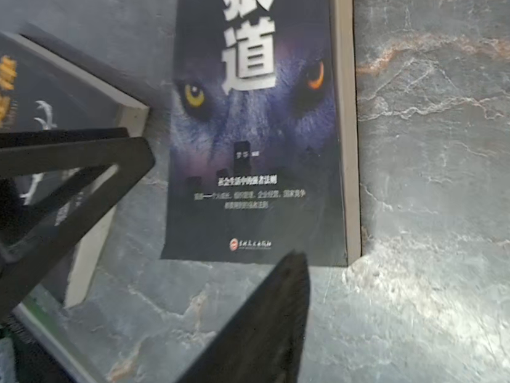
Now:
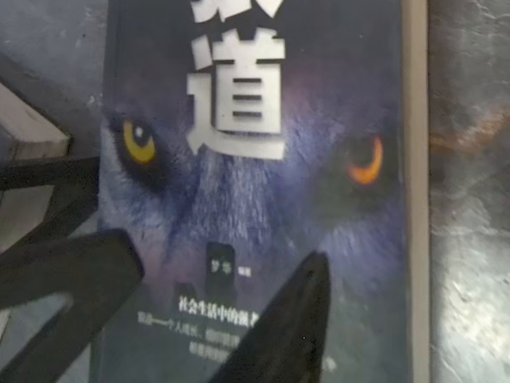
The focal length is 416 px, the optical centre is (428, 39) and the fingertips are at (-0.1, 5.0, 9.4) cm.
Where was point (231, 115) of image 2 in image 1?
[246, 68]
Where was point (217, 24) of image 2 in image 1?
[238, 19]
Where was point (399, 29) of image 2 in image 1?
[328, 5]
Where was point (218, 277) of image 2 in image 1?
[240, 160]
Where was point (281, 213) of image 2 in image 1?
[274, 116]
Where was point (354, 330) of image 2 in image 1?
[314, 172]
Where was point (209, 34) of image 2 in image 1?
[234, 25]
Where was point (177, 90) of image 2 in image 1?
[216, 61]
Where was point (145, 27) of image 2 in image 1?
[197, 29]
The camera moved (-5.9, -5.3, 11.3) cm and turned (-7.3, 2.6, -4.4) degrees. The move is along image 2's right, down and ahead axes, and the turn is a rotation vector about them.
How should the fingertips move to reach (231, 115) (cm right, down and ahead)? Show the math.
Same point in image 1: (246, 68)
Lens distortion: small
Without the rotation = (246, 68) rotated by (7.3, -2.6, 4.4) degrees = (223, 0)
Shift in y = 0 - 115 = -115 px
Pixels from centre = 0 - 39 = -39 px
Depth = (focal length · move down - pixels from centre · move ahead) / shift = (416 · (-5.3) - (-39) · 11.3) / (-115) = (-2204.8 - (-440.7)) / (-115) = -1764.1 / (-115) = 15.3 cm
Right of the camera ≈ -7.3 cm
Down from the camera ≈ 2.6 cm
From the fingertips = (right, down, depth) - fingertips = (-7.3, 2.6, 15.3) - (-0.1, 5.0, 9.4) = (-7.2, -2.4, 5.9) cm
Between the fingers? no
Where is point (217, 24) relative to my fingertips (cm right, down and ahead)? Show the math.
Same point in image 1: (238, 19)
Lens distortion: small
Without the rotation = (238, 19) rotated by (7.3, -2.6, 4.4) degrees = (215, -52)
Shift in y = -52 - 24 = -76 px
Pixels from centre = -52 - 39 = -91 px
Depth = (focal length · move down - pixels from centre · move ahead) / shift = (416 · (-5.3) - (-91) · 11.3) / (-76) = (-2204.8 - (-1028.3)) / (-76) = -1176.5 / (-76) = 15.5 cm
Right of the camera = (x - centre x) · depth / focal length = (217 - 428) · 15.5 / 416 = -7.9 cm
Down from the camera = (y - centre y) · depth / focal length = (24 - 39) · 15.5 / 416 = -0.6 cm
From the fingertips = (right, down, depth) - fingertips = (-7.9, -0.6, 15.5) - (-0.1, 5.0, 9.4) = (-7.8, -5.6, 6.1) cm
Between the fingers? no
